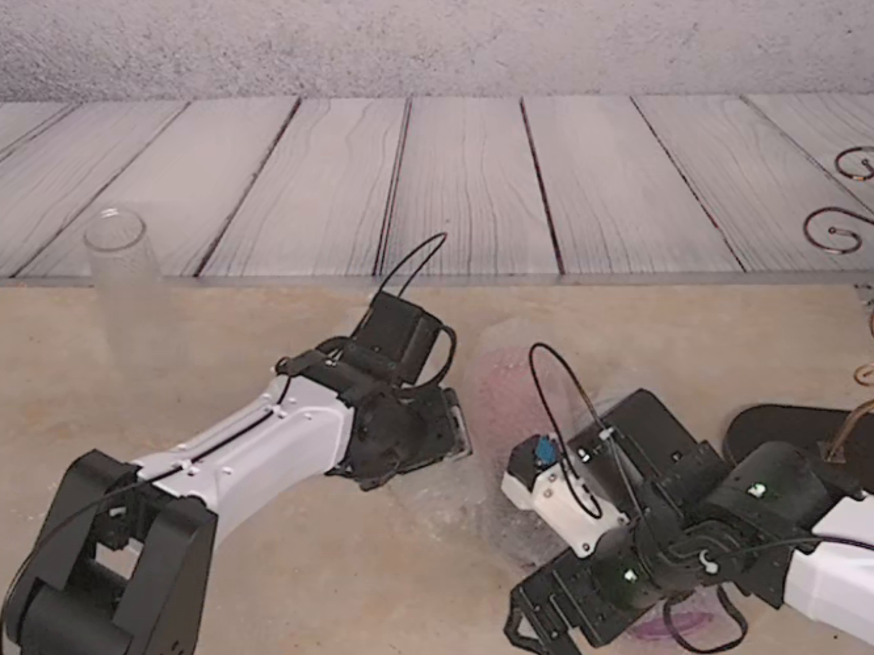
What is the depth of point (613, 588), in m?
0.68
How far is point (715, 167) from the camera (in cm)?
115.1
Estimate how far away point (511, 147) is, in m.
1.13
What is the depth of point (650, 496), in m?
0.60
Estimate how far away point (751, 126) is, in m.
1.11
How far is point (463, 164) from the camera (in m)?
1.15
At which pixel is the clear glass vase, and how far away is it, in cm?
(126, 274), 102.4 cm
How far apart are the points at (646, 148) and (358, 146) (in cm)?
32.8
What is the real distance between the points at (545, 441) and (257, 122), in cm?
56.6
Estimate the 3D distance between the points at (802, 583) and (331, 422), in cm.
31.6
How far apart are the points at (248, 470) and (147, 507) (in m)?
0.07
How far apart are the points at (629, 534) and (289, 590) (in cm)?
41.6
